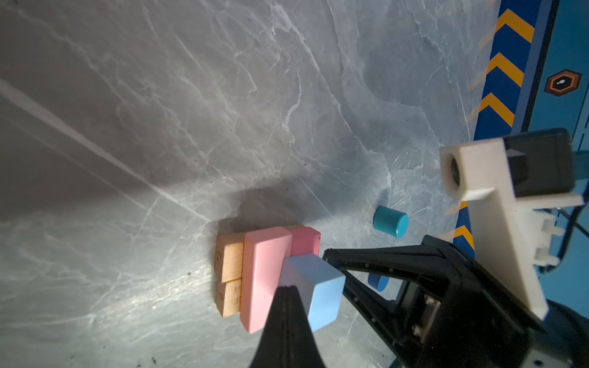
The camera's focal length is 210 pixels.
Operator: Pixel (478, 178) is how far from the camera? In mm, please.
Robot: That's 111 millimetres.
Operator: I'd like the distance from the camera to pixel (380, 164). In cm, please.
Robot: Close to 25.0 centimetres.
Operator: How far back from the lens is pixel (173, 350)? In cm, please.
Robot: 13.6 centimetres from the camera.
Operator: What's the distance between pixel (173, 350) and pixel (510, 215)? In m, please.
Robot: I'd say 0.212 metres.
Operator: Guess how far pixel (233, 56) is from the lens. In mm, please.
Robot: Maybe 125 millimetres.
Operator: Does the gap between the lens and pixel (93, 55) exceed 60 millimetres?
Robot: Yes
